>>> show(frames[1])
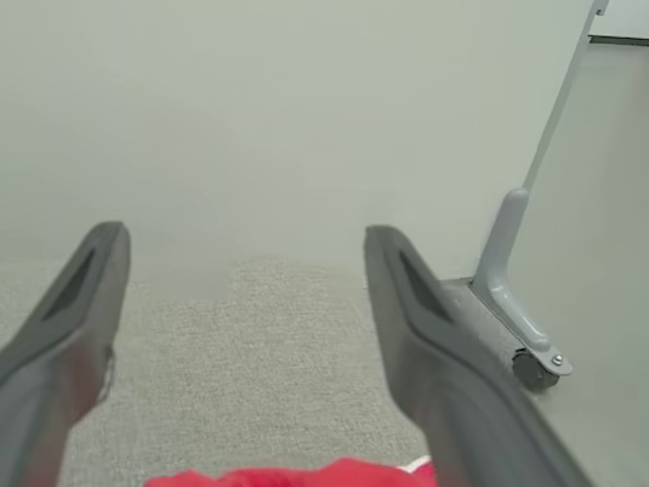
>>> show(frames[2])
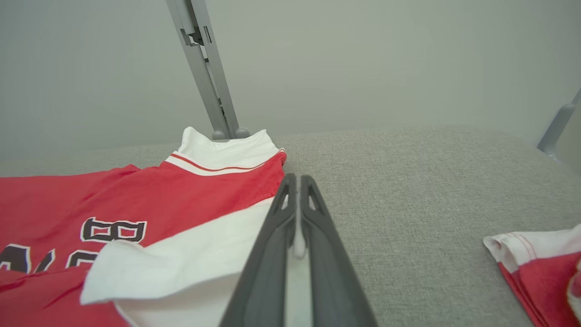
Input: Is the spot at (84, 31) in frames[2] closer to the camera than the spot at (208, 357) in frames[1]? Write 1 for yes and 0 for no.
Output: 0
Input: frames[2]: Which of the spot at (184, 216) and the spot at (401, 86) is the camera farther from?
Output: the spot at (401, 86)
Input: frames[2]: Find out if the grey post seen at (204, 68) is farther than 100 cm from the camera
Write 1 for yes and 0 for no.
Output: 0
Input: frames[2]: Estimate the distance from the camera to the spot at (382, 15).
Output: approximately 47.7 cm
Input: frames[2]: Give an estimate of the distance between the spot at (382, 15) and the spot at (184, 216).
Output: approximately 54.6 cm
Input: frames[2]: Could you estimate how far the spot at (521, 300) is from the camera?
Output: approximately 13.3 cm
